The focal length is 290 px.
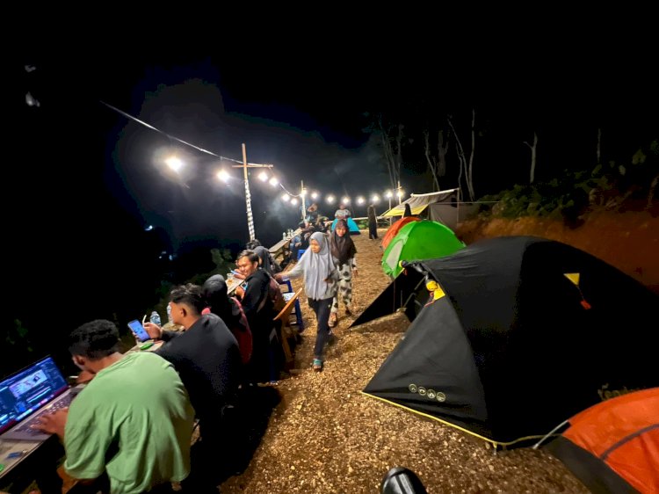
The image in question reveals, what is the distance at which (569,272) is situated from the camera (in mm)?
3162

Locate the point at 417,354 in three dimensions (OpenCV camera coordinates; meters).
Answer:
(1.04, 1.27, 3.40)

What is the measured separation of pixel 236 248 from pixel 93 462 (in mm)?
26752

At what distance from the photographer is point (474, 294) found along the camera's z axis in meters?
3.21

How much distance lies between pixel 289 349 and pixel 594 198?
1063 centimetres

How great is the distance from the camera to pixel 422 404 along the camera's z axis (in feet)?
11.1

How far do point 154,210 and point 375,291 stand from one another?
1834 cm

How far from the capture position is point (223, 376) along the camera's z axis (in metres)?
2.87

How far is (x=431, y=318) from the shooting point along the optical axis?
3.41 metres

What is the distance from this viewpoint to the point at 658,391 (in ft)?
7.32

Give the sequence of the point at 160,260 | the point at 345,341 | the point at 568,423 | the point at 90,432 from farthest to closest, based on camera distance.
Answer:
the point at 160,260, the point at 345,341, the point at 568,423, the point at 90,432

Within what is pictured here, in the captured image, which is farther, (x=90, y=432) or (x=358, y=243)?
(x=358, y=243)

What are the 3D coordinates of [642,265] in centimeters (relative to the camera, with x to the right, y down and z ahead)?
(726, 44, 669)

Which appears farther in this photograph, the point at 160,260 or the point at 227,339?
the point at 160,260

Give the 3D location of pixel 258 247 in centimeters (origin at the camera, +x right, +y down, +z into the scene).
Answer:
(-178, 1, 726)

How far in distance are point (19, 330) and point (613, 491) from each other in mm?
9001

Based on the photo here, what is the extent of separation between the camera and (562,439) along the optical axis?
9.06ft

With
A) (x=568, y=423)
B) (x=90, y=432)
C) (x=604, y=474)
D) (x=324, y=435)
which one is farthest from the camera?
(x=324, y=435)

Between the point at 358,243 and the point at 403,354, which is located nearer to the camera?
the point at 403,354

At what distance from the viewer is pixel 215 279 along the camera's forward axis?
11.8 ft

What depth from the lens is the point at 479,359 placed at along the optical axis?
2914 mm

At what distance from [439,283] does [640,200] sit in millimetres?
8860

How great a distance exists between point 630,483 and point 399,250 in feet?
19.6
